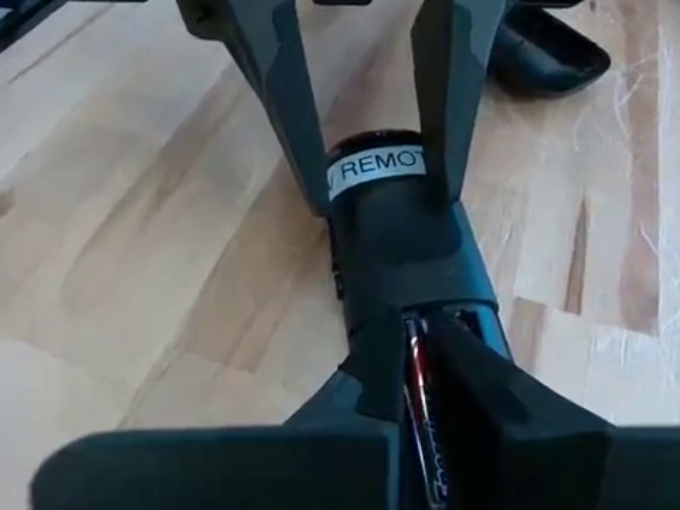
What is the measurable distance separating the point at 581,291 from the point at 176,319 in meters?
0.116

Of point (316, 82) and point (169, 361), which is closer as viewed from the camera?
point (169, 361)

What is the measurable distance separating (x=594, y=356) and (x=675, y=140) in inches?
3.78

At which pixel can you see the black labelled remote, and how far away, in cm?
[401,233], 11.8 cm

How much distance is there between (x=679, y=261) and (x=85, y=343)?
6.88 inches

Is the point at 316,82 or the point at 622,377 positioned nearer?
the point at 622,377

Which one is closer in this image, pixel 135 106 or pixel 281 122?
pixel 281 122

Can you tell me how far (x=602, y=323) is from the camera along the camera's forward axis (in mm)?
126

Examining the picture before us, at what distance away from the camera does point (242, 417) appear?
0.117m

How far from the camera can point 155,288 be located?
0.136m

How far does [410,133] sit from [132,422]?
4.19 inches

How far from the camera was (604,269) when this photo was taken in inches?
5.28

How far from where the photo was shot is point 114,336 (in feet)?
0.424

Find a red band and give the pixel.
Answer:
(417,371)

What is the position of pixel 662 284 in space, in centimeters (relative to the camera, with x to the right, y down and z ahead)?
(9.7, 0.9, 13.1)

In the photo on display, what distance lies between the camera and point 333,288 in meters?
0.134

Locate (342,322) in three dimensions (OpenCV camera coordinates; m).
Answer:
(0.001, 0.019, 0.129)

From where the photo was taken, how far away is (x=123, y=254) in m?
0.142

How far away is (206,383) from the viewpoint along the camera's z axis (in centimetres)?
12.2
